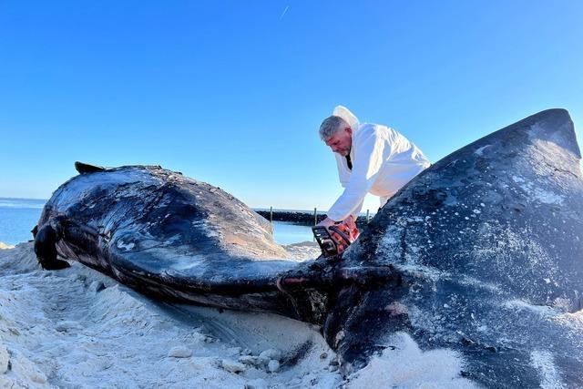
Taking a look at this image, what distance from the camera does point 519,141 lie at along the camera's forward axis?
2.72m

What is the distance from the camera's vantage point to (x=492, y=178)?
2.51m

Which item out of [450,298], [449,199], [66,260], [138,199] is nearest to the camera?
[450,298]

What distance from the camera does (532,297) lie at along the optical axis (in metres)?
2.04

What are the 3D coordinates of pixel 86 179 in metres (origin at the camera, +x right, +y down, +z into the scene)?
(-2.54, -0.18, 5.87)

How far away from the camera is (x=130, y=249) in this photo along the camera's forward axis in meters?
3.87

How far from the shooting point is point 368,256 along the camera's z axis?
7.68 feet

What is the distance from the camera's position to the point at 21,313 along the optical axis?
328 cm

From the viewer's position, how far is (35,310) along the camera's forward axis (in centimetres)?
352

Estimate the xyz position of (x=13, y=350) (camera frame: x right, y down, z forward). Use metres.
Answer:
(-1.30, 0.73, 2.22)

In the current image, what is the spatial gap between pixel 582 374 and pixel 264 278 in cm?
164

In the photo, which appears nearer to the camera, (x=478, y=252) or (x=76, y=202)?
(x=478, y=252)

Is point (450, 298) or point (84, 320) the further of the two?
point (84, 320)

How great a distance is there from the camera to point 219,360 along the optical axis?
260 centimetres

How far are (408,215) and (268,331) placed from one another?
125cm

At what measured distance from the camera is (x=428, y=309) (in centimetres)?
200

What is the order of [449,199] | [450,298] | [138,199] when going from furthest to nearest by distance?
[138,199] > [449,199] > [450,298]

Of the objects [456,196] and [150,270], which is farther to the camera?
[150,270]

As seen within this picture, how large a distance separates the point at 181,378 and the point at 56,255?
3844 millimetres

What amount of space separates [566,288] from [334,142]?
2.07 m

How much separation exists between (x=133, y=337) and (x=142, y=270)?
66 cm

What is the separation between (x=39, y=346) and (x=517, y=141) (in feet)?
9.62

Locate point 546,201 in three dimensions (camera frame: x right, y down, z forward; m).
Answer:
(1.32, 0.04, 2.46)
